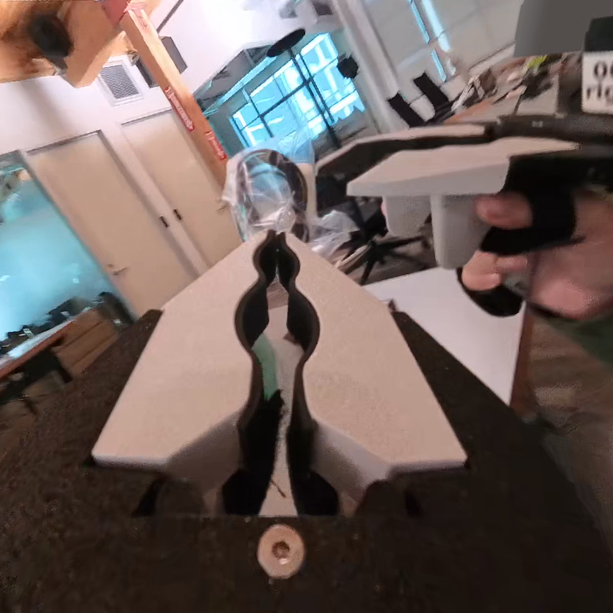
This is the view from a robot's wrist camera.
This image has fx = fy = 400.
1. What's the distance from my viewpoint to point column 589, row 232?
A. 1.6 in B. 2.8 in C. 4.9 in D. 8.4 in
D
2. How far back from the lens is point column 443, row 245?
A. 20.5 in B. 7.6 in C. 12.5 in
B
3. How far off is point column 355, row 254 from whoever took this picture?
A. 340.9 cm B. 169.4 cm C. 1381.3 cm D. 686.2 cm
A
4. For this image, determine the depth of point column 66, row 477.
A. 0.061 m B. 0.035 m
A
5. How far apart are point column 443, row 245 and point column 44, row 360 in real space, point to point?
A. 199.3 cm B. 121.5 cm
A
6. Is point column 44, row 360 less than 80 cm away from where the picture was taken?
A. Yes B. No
B
